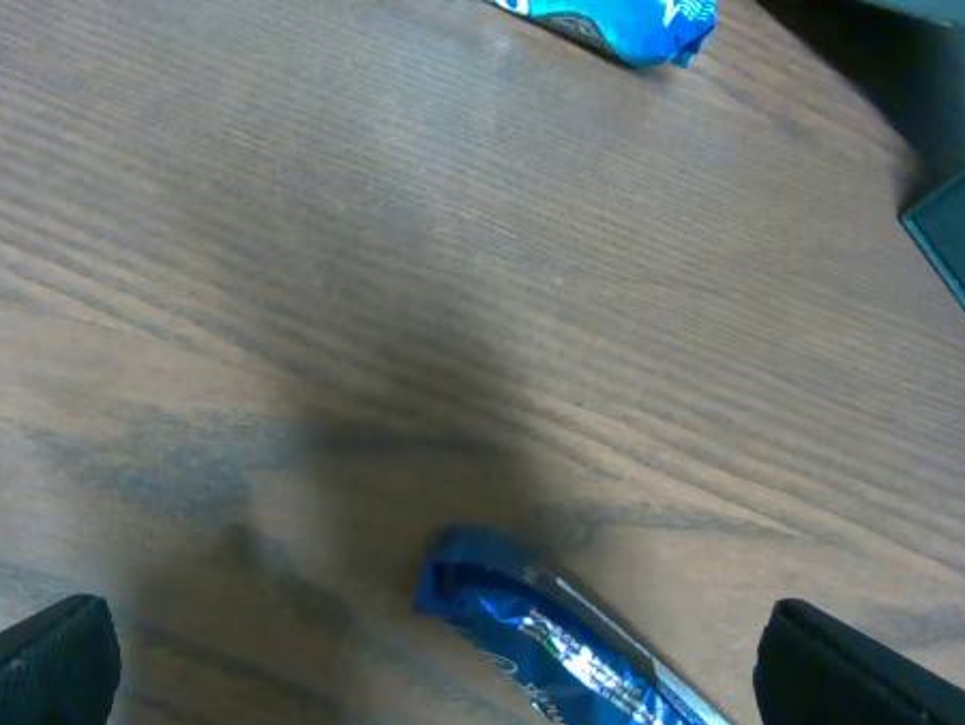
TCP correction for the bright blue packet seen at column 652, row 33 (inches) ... right: 3.4 and up: 3.1
